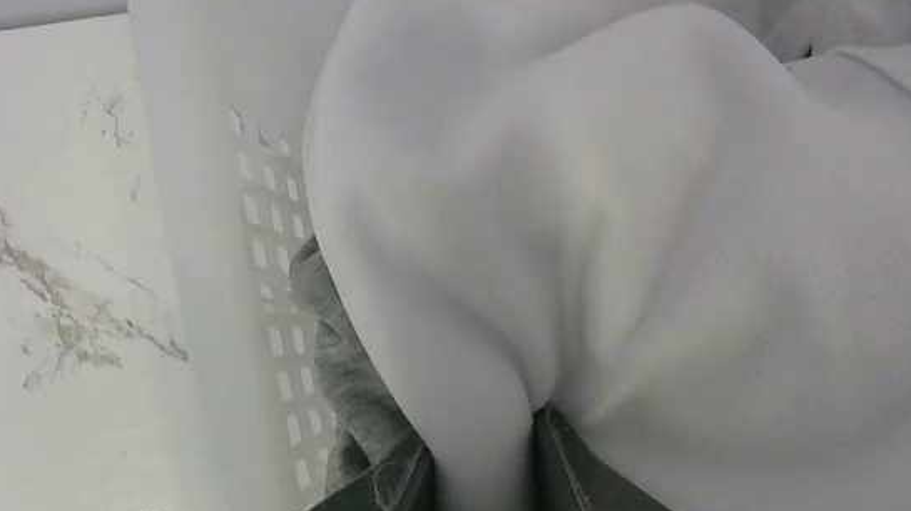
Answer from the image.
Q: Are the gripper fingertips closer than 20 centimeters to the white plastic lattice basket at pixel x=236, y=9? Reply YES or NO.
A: YES
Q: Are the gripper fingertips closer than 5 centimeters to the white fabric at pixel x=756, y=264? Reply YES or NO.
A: NO
